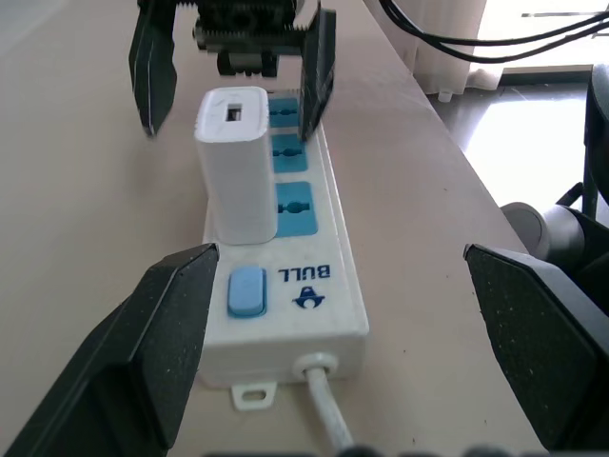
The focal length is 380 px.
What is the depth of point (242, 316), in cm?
12.5
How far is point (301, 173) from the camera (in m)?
0.17
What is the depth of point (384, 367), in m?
0.15
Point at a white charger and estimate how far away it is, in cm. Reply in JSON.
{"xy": [236, 162], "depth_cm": 12.0}
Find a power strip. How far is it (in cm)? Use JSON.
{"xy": [285, 285], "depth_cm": 13.3}
